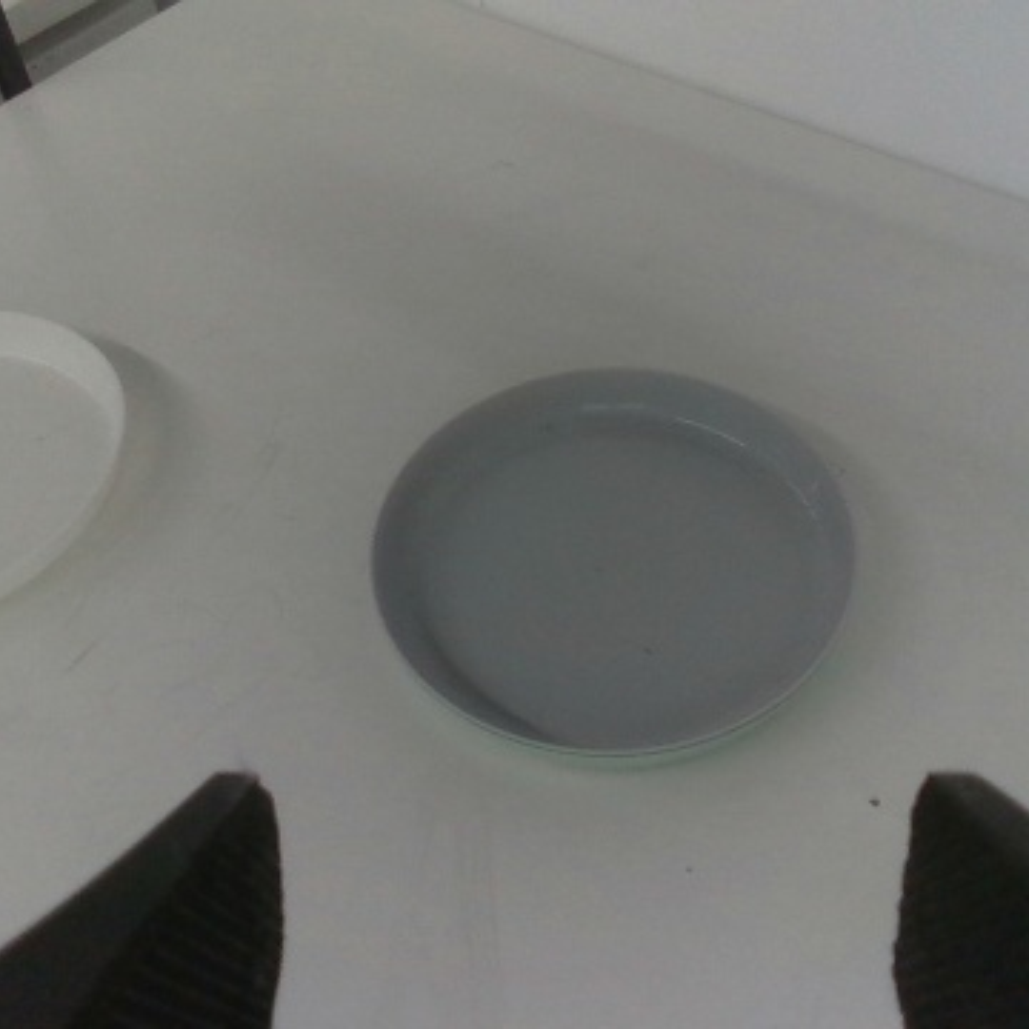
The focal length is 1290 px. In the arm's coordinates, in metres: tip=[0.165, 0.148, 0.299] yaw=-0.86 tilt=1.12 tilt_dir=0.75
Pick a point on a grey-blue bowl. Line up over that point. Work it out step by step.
Grey-blue bowl: pixel (610, 558)
Going straight down, the gripper lands: below the picture
Gap right in the picture ≈ 0.002 m
Gap up in the picture ≈ 0.282 m
Picture right, in the arm's axes = (cos(yaw), sin(yaw)) = (cos(-0.86), sin(-0.86)) = (0.652, -0.758)
Picture up, in the arm's axes = (-sin(yaw), cos(yaw)) = (0.758, 0.652)
Move = gap right * picture right + gap up * picture up = 0.002 * (0.652, -0.758) + 0.282 * (0.758, 0.652) = (0.215, 0.182) m
Target = tip + move = (0.165, 0.148) + (0.215, 0.182) = (0.380, 0.330) m
Distance to move = sqrt(0.215^2 + 0.182^2) = 0.282 m
Lined up before moving (within 0.02 m)? 0.282 >= 0.02, so no
